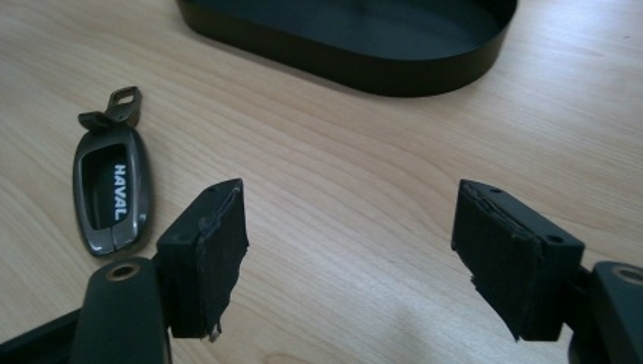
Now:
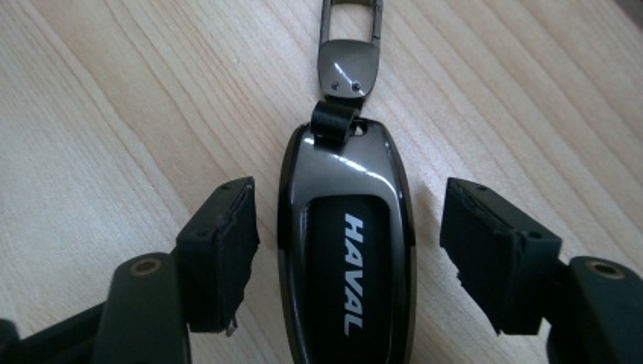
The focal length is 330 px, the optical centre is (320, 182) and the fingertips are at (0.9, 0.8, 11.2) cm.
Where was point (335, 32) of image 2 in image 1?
[121, 101]
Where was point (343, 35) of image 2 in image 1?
[124, 102]
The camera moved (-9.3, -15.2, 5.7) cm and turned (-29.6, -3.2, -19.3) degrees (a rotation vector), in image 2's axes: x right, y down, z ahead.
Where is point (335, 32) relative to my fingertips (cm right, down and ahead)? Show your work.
In image 1: (121, 101)
Lens distortion: small
Without the rotation = (121, 101) rotated by (29.6, 3.2, 19.3) degrees = (158, -214)
Parallax in y = -214 - 32 = -246 px
Pixels from centre = -214 - 182 = -396 px
Depth = (focal length * move down - pixels from centre * move ahead) / parallax = (330 * (-15.2) - (-396) * 5.7) / (-246) = (-5016 - (-2257.2)) / (-246) = -2758.8 / (-246) = 11.2 cm
Right of the camera = (x - centre x) * depth / focal length = (335 - 320) * 11.2 / 330 = 0.5 cm
Down from the camera = (y - centre y) * depth / focal length = (32 - 182) * 11.2 / 330 = -5.1 cm
From the fingertips = (right, down, depth) - fingertips = (0.5, -5.1, 11.2) - (0.9, 0.8, 11.2) = (-0.4, -5.9, 0.0) cm
Between the fingers? no
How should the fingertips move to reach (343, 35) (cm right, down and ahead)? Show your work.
In image 1: (124, 102)
Lens distortion: small
Without the rotation = (124, 102) rotated by (29.6, 3.2, 19.3) degrees = (162, -210)
Parallax in y = -210 - 35 = -245 px
Pixels from centre = -210 - 182 = -392 px
Depth = (focal length * move down - pixels from centre * move ahead) / parallax = (330 * (-15.2) - (-392) * 5.7) / (-245) = (-5016 - (-2234.4)) / (-245) = -2781.6 / (-245) = 11.4 cm
Right of the camera = (x - centre x) * depth / focal length = (343 - 320) * 11.4 / 330 = 0.8 cm
Down from the camera = (y - centre y) * depth / focal length = (35 - 182) * 11.4 / 330 = -5.1 cm
From the fingertips = (right, down, depth) - fingertips = (0.8, -5.1, 11.4) - (0.9, 0.8, 11.2) = (-0.1, -5.9, 0.2) cm
Between the fingers? no
